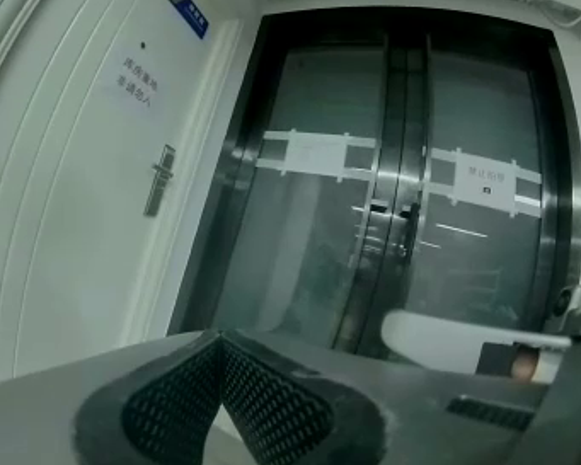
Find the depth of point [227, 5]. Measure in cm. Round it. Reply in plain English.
The camera sees point [227, 5] at a depth of 113 cm.
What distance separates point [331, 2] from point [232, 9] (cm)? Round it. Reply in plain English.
Point [232, 9] lies at a distance from point [331, 2] of about 69 cm.
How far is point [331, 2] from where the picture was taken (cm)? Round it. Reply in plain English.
From the viewpoint of this photo, point [331, 2] is 138 cm away.
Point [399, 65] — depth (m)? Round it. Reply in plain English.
The z-distance from the camera to point [399, 65] is 1.32 m.
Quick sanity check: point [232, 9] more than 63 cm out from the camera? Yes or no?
yes
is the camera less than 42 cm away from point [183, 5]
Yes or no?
no
